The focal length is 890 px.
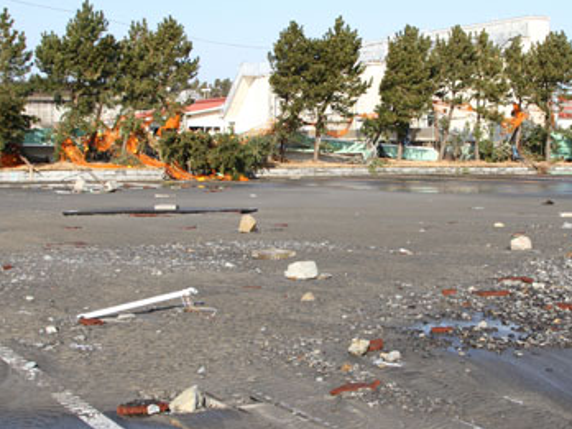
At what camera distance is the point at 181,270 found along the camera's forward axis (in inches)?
471

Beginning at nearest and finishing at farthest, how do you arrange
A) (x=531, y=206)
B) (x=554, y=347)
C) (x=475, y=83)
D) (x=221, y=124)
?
1. (x=554, y=347)
2. (x=531, y=206)
3. (x=475, y=83)
4. (x=221, y=124)

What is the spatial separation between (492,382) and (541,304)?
300cm

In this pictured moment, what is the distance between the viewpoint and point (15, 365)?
7.19 meters

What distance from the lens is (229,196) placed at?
96.9 ft

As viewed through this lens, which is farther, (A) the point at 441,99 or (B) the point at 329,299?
(A) the point at 441,99

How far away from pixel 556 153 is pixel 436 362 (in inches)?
2427

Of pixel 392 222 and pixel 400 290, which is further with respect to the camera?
pixel 392 222

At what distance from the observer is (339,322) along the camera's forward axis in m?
8.57

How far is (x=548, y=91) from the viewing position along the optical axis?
60.6 meters

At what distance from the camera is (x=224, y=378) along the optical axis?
22.0ft

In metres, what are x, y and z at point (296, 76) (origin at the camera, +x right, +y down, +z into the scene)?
(0.64, -8.02, 51.80)

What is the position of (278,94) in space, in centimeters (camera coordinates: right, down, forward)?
(-41, -703, 5238)

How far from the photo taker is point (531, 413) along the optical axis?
18.9ft

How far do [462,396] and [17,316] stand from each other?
4.82m

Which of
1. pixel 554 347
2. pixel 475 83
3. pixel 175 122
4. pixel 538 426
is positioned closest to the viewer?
pixel 538 426

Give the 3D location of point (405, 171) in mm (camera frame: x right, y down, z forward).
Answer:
(7080, -2547, 52426)

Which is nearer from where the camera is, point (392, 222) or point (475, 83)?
point (392, 222)

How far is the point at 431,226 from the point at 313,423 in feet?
44.2

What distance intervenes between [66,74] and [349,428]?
41328 mm

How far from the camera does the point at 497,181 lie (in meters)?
43.8

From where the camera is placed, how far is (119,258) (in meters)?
13.2

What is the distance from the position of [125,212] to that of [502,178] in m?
30.8
